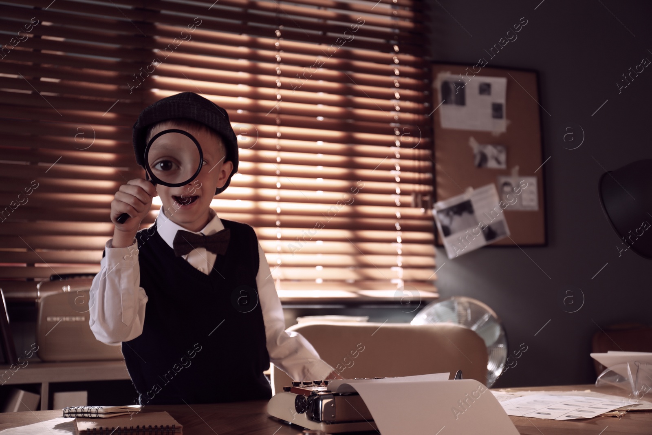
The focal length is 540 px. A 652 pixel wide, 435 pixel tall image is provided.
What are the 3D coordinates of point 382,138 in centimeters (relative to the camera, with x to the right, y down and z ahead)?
(27, -38, 258)

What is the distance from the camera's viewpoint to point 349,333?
1.41 meters

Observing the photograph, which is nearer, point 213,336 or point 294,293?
point 213,336

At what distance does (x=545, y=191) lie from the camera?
8.95 ft

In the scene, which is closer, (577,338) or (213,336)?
(213,336)

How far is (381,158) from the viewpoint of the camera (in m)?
2.56

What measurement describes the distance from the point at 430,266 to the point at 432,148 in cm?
57

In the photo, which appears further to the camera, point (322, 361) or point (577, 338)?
point (577, 338)

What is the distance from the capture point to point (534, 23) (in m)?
2.84

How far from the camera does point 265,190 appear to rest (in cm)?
237

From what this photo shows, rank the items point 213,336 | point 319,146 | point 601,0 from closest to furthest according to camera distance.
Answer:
point 213,336, point 319,146, point 601,0

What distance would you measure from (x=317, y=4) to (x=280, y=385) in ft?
6.10

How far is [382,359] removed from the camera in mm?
1419

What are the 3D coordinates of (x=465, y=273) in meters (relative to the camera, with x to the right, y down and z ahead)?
(0.67, 0.27, 2.59)

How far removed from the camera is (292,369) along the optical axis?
1210 mm

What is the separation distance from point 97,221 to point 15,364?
60cm

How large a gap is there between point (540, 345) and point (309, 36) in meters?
1.85

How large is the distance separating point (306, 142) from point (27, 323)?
1.35 m

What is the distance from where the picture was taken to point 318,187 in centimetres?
245

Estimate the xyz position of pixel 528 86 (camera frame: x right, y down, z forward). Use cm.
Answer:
(104, -67, 276)

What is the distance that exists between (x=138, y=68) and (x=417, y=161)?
4.31 ft

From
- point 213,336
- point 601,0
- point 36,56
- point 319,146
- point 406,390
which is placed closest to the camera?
point 406,390

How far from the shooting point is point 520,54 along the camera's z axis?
2793 mm
